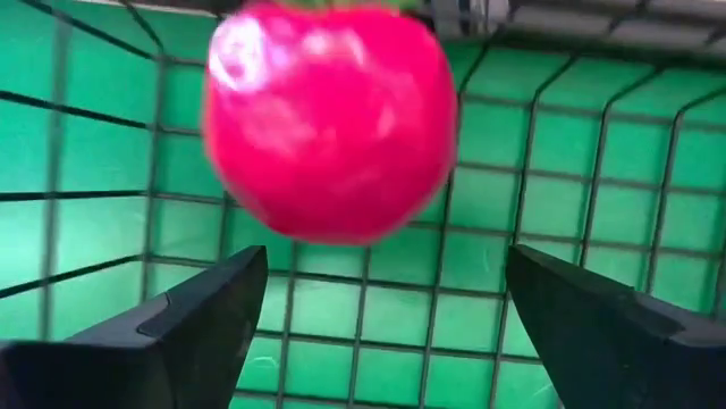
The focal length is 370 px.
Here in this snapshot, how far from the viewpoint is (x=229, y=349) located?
8.3 centimetres

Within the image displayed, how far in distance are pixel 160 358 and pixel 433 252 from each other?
119mm

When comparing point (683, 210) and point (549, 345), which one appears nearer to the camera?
point (549, 345)

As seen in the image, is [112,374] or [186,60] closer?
[112,374]

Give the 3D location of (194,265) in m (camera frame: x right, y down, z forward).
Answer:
(-0.073, 0.026, 0.161)

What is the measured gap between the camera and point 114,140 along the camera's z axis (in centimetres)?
15.4

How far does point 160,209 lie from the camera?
6.28 inches

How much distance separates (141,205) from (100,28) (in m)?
0.073

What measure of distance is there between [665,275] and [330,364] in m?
0.154

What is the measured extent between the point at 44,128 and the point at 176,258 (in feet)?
0.248

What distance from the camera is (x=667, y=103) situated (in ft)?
0.511

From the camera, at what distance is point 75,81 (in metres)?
0.150

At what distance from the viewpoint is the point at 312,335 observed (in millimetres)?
164

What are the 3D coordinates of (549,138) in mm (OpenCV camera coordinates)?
(80, -29, 158)

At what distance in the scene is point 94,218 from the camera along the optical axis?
0.524 feet

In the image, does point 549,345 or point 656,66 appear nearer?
point 549,345

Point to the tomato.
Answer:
(329, 119)

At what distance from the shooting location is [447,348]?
0.163m
